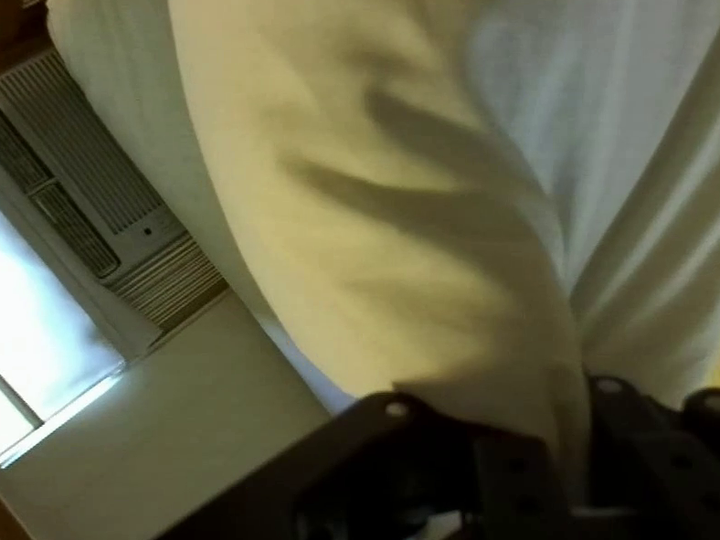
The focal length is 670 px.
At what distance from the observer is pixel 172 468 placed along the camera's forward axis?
1687mm

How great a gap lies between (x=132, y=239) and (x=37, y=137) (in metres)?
0.30

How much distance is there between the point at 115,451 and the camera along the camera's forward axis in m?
1.65

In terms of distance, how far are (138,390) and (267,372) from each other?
31.5 cm

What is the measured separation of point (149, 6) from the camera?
944mm

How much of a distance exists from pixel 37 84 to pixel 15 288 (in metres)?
0.46

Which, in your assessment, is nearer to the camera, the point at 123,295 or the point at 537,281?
the point at 537,281

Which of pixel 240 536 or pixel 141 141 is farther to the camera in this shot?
pixel 141 141

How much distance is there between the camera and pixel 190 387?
5.577 ft

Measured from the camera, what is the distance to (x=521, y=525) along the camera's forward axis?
8.3 cm

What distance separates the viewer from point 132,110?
4.259 ft

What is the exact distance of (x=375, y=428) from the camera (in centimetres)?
11.3

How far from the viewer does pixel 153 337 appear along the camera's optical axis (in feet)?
5.48

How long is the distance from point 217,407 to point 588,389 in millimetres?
1679

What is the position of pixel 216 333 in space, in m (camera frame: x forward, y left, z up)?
(1.718, 0.363, -0.163)

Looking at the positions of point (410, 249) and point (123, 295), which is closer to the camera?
point (410, 249)

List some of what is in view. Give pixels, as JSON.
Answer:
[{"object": "gathered pillow cloth", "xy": [374, 184]}]

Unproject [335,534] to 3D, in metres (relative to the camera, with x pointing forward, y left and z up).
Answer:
(0.102, 0.004, -0.040)
